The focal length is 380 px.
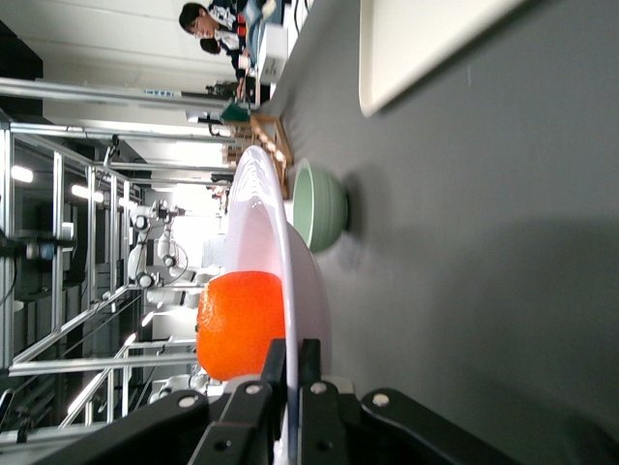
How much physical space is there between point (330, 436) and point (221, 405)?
4.4 cm

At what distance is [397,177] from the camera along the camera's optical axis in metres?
0.368

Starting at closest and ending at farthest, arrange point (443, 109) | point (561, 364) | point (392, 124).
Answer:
point (561, 364), point (443, 109), point (392, 124)

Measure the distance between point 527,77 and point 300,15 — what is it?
0.819m

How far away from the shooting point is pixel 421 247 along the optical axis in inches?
12.73

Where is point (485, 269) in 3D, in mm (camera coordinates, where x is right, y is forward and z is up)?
(113, 244, -24)

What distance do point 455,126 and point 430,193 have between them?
0.186ft

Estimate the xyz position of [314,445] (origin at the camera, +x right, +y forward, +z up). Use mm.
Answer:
(1, 86, -49)

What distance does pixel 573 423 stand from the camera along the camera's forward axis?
7.20 inches

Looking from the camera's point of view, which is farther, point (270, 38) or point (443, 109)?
point (270, 38)

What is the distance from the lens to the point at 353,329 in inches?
18.86

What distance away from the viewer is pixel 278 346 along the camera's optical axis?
0.497 feet

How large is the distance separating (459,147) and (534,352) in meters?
0.146

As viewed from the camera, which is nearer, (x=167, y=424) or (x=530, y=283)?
(x=167, y=424)

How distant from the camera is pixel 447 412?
0.929ft

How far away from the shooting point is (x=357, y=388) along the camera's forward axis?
0.466 metres

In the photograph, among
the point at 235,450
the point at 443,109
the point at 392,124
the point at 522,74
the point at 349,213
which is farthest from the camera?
the point at 349,213

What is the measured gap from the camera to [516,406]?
0.217 metres

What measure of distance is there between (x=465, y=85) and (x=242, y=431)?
266mm

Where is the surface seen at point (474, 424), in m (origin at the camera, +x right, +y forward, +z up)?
(0.110, 0.253, -0.130)

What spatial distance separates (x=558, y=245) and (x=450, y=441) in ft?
0.472

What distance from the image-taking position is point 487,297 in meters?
0.242

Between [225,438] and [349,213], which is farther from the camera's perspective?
[349,213]
